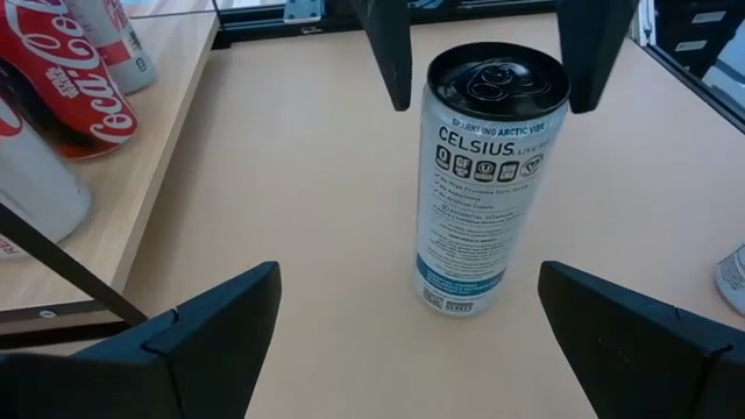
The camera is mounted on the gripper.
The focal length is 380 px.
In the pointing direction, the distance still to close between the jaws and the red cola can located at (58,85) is 6.2 in.
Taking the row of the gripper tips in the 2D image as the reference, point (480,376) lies below it.
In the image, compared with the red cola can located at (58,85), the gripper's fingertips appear lower.
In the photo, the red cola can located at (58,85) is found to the left of the gripper.
